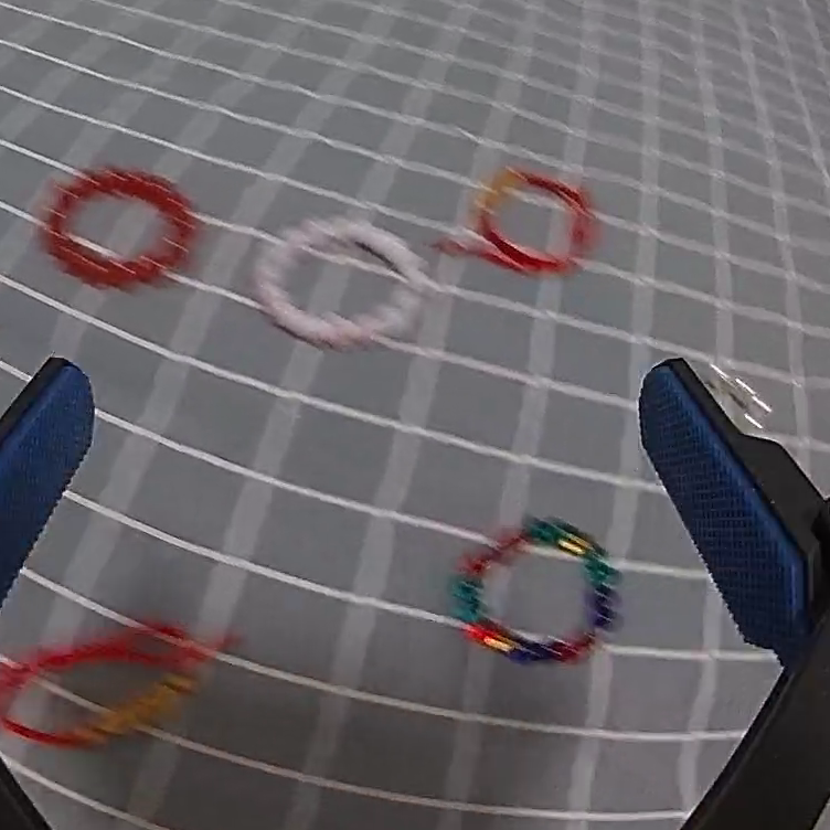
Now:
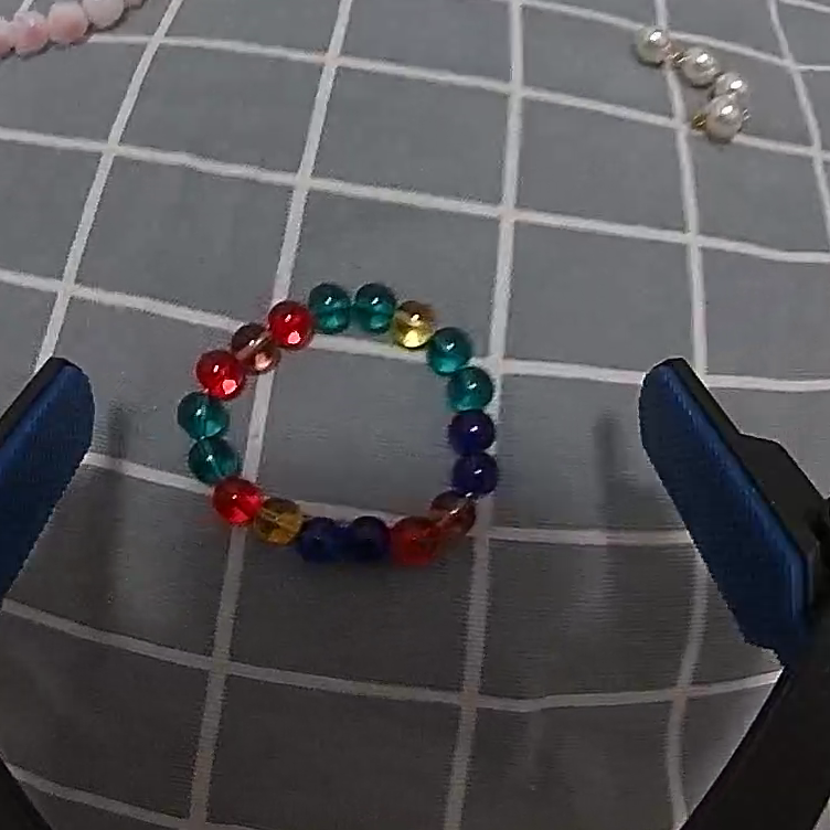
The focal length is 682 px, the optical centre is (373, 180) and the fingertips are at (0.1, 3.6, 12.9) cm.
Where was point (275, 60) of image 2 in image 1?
[509, 379]
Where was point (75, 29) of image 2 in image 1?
[379, 338]
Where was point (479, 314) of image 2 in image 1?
[607, 534]
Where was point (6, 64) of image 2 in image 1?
[329, 355]
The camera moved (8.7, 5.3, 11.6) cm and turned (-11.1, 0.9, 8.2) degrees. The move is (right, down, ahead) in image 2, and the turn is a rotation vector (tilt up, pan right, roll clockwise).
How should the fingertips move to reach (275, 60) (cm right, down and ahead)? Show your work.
In image 1: (509, 379)
Lens distortion: small
Corrected for the turn = (509, 379) rotated by (11.1, -0.9, -8.2) degrees = (510, 222)
Disparity in x = 510 − 275 = 235 px
Pixels from centre = 510 − 373 = 137 px
Depth = (focal length × move right − pixels from centre × move ahead) ÷ disparity = (682 × 8.7 − 137 × 11.6) ÷ 235 = (5933.4 − 1589.2) ÷ 235 = 4344.2 ÷ 235 = 18.5 cm
Right of the camera = (x − centre x) × depth ÷ focal length = (275 − 373) × 18.5 ÷ 682 = -2.7 cm
Down from the camera = (y − centre y) × depth ÷ focal length = (60 − 180) × 18.5 ÷ 682 = -3.3 cm
From the fingertips = (right, down, depth) − fingertips = (-2.7, -3.3, 18.5) − (0.1, 3.6, 12.9) = (-2.8, -6.9, 5.6) cm
If I closed now, would that point be between the fingertips? no
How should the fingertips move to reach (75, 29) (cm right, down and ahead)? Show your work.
In image 1: (379, 338)
Lens distortion: too large to triangulate
Estimated depth ≈ 17.6 cm
Right of the camera ≈ -8.4 cm
Down from the camera ≈ -4.3 cm
From the fingertips = (right, down, depth) − fingertips = (-8.4, -4.3, 17.6) − (0.1, 3.6, 12.9) = (-8.5, -7.9, 4.7) cm
If I closed now, would that point be between the fingertips? no
